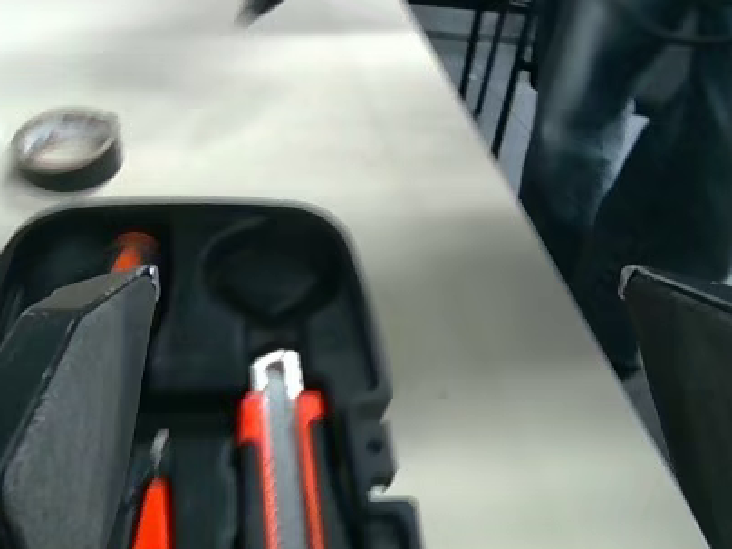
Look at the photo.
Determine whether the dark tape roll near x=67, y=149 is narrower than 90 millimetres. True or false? true
